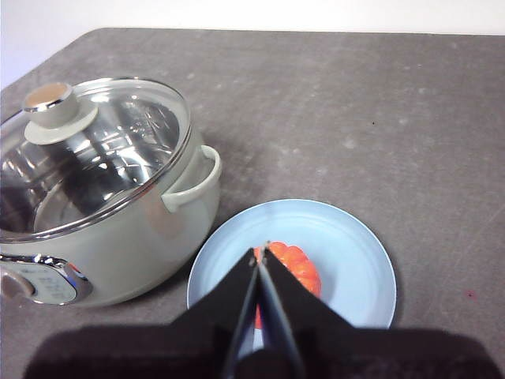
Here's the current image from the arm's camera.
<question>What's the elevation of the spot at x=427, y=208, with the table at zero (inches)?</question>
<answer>0.0</answer>
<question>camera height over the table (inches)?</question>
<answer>13.3</answer>
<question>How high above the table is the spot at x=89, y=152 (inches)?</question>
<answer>3.3</answer>
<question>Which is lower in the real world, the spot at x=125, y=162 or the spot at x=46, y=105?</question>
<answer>spot at x=125, y=162</answer>
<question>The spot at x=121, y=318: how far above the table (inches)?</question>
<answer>0.0</answer>
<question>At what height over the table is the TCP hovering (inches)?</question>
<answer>8.8</answer>
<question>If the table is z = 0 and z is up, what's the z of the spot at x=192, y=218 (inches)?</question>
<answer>2.9</answer>
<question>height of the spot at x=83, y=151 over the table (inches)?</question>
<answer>3.5</answer>
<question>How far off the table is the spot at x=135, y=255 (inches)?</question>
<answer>3.2</answer>
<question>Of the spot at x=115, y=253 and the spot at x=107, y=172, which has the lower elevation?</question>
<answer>spot at x=107, y=172</answer>
